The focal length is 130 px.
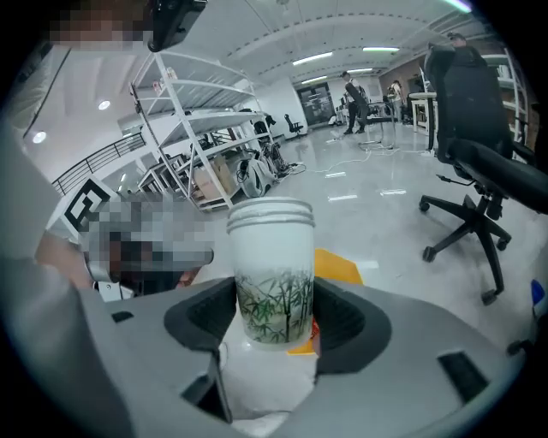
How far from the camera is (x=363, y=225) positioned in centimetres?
63.8

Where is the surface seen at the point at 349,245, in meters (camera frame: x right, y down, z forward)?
(0.391, 0.148, 0.582)

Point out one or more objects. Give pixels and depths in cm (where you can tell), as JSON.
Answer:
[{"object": "floor", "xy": [386, 214], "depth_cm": 62.2}, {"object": "paper cup", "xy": [271, 256]}]

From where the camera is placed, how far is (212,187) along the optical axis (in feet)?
4.194

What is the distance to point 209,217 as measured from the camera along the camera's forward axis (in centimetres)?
148.2

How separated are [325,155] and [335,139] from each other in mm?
1391

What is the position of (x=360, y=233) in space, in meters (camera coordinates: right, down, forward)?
(0.474, 0.093, 0.604)

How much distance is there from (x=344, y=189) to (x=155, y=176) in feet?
9.732

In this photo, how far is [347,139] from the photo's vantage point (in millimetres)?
2394

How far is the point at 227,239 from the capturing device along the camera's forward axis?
1014mm

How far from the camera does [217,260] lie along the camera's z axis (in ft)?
2.781

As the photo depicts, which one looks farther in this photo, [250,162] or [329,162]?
[329,162]

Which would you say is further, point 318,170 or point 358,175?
point 318,170

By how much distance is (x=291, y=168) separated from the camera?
1.787 metres

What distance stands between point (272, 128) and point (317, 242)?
6.195m

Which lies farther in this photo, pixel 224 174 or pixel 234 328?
pixel 224 174

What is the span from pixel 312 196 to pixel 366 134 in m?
2.847

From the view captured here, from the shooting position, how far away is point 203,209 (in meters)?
1.499
